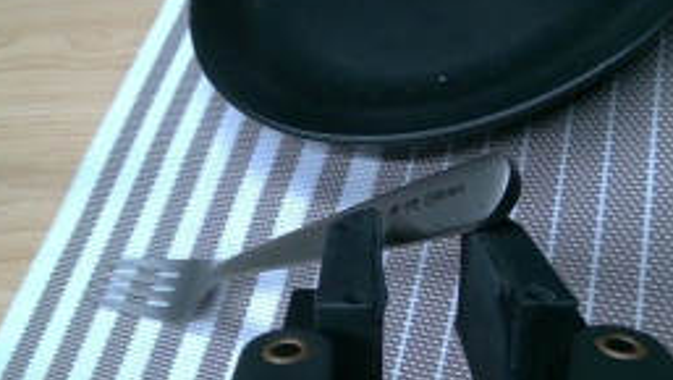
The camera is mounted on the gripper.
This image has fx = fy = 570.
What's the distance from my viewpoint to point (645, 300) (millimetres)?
~147 mm
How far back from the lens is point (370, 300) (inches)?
~3.0 in
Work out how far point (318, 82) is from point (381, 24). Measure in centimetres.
~3.5 cm
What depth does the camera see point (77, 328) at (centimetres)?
~22.6 cm
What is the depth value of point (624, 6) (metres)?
~0.175 m
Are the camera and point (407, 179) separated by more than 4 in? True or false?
true
